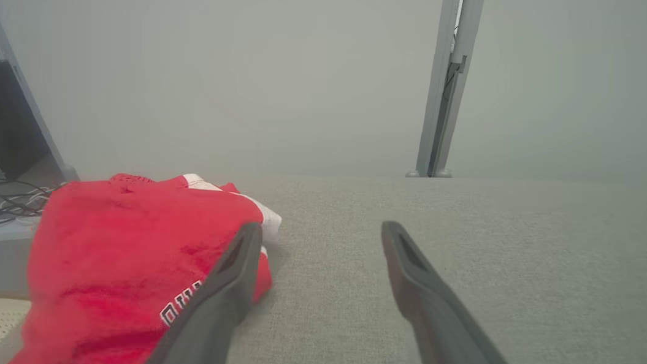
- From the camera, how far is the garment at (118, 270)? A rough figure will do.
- 0.19 m
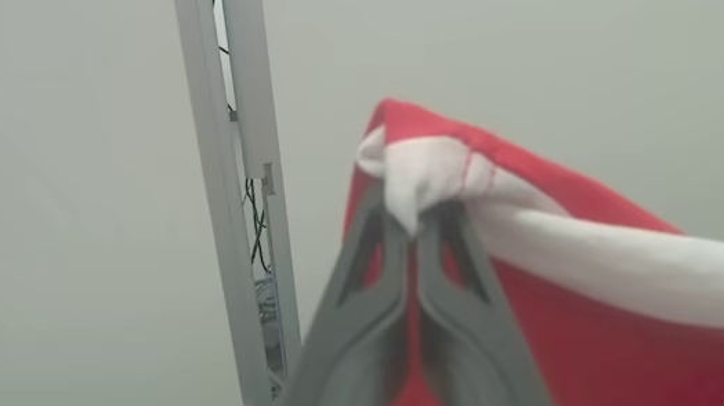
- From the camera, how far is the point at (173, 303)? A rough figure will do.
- 0.68 m
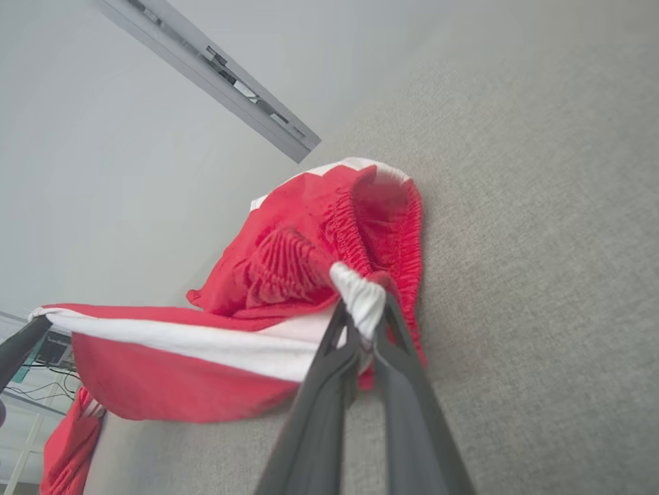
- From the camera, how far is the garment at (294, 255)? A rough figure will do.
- 0.16 m
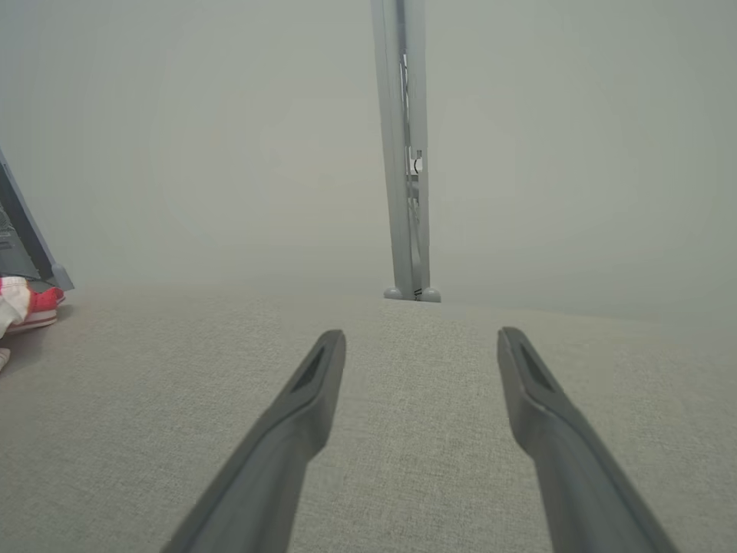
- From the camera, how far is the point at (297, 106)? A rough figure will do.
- 0.69 m
